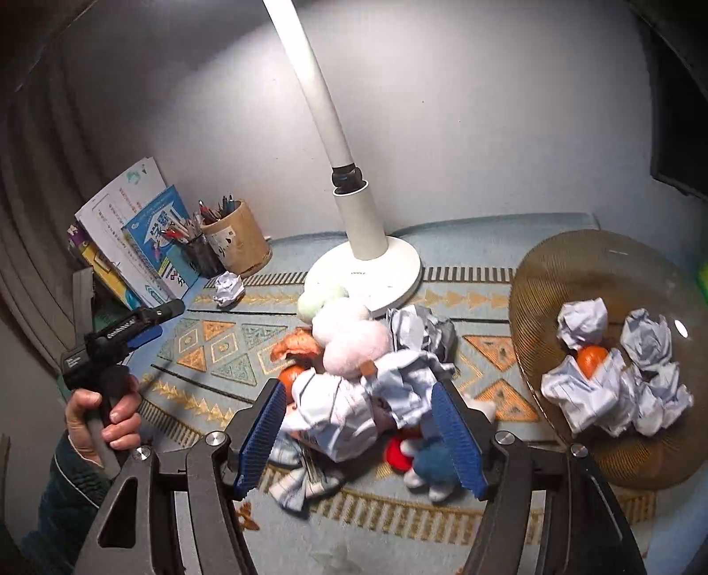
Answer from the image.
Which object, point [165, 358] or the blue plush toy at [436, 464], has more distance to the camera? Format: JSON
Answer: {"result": "point [165, 358]"}
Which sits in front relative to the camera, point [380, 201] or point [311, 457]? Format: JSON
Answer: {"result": "point [311, 457]"}
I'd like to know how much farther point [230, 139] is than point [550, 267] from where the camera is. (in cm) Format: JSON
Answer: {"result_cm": 11.9}
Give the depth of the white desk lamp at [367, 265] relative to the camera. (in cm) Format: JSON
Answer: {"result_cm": 36.6}
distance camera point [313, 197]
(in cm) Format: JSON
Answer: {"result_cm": 41.4}
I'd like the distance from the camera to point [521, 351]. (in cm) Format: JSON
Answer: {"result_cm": 18.1}
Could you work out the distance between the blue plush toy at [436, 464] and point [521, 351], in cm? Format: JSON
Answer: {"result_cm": 10.5}
